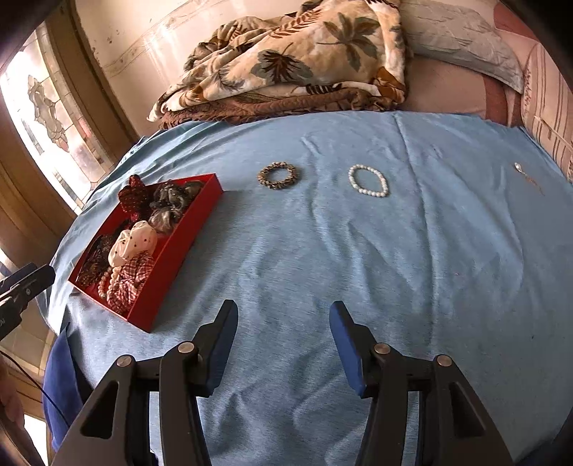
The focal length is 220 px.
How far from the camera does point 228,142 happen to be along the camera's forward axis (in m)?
0.46

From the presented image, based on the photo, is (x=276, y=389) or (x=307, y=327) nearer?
(x=276, y=389)

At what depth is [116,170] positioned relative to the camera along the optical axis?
0.59 meters

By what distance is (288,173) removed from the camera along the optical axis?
1.034ft

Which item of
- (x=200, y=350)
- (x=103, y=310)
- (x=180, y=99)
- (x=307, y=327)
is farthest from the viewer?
(x=180, y=99)

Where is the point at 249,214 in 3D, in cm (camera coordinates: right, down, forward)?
(-4.2, -4.3, 28.0)

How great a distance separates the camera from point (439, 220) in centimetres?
20.0

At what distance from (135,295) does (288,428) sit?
197 millimetres

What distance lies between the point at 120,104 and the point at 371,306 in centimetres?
148.8

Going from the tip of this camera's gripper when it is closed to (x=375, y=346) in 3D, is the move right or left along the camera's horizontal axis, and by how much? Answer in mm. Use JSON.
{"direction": "right", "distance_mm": 35}

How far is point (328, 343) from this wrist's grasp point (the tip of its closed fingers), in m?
0.06

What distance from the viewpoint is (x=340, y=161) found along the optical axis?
1.003 ft

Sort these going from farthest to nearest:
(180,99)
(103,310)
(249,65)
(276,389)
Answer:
(180,99), (249,65), (103,310), (276,389)

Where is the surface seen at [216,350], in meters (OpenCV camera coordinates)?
(-0.026, 0.040, 0.077)

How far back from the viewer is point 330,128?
1.257 feet

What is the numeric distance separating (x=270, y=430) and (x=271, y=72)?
0.61 m

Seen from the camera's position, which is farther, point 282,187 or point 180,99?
point 180,99

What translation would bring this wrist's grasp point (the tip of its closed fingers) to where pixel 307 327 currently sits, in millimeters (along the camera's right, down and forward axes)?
(19, 29, 43)

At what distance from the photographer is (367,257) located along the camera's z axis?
20.0 centimetres

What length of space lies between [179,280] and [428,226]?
11.37 inches

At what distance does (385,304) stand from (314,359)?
0.07 meters

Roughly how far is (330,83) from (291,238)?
42.5 centimetres

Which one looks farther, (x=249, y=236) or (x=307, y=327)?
(x=249, y=236)

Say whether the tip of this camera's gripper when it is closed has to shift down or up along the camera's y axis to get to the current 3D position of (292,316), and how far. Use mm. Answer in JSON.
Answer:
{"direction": "down", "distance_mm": 22}

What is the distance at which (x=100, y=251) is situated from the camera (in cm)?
26.0

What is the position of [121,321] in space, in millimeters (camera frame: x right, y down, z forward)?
(-203, 93, 211)

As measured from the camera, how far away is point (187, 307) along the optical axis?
0.21 meters
